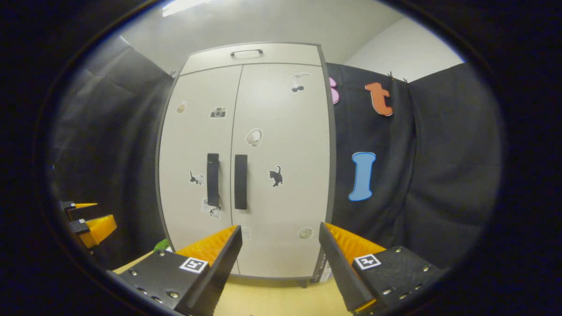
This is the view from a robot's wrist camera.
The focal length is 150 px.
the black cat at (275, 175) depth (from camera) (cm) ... 37.6
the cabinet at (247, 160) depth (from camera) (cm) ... 37.8
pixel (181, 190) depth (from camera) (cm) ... 40.2
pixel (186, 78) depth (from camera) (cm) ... 39.1
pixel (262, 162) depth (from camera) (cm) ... 37.7
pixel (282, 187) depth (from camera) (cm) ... 37.5
